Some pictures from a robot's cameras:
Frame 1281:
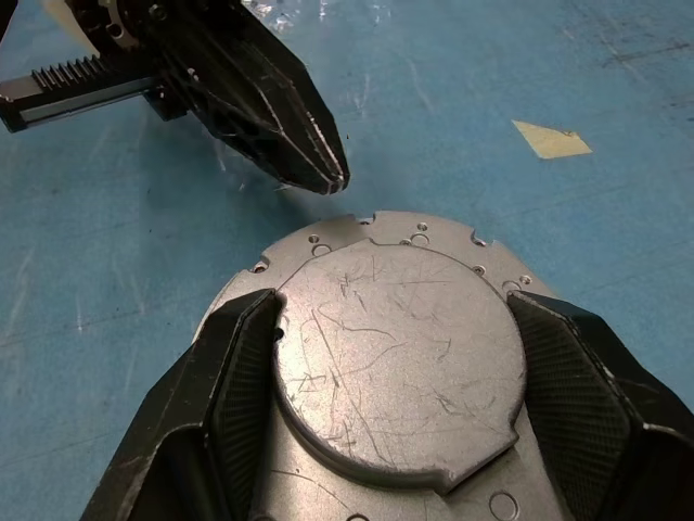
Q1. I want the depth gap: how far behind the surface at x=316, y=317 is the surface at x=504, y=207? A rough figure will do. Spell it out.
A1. eight centimetres

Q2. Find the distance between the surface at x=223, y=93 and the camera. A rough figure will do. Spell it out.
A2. eleven centimetres

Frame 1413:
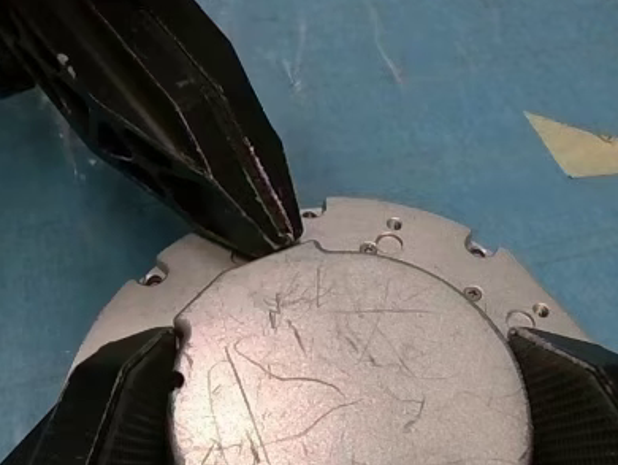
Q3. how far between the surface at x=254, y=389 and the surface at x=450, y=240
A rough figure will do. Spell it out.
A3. five centimetres

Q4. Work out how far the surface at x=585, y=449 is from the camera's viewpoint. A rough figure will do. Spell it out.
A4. eight centimetres

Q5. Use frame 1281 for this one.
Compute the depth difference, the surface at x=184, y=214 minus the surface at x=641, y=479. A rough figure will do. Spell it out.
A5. eleven centimetres

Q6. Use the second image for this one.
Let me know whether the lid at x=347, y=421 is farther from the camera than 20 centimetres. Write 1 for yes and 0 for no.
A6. 0

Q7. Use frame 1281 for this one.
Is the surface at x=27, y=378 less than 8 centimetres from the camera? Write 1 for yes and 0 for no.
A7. 0

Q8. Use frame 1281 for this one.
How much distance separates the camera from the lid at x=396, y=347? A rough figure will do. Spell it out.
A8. nine centimetres

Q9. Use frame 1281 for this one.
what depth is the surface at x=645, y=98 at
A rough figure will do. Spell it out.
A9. twenty-one centimetres

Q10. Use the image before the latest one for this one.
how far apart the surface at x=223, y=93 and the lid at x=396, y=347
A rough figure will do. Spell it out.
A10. eight centimetres

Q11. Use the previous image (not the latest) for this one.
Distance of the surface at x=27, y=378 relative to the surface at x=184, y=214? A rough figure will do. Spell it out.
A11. eight centimetres

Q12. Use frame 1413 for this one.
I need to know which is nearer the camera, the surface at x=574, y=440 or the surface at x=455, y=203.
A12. the surface at x=574, y=440

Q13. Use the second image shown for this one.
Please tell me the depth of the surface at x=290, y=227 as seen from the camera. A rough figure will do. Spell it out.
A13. eleven centimetres

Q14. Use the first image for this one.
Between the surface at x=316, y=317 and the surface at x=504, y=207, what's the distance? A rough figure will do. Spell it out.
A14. eleven centimetres

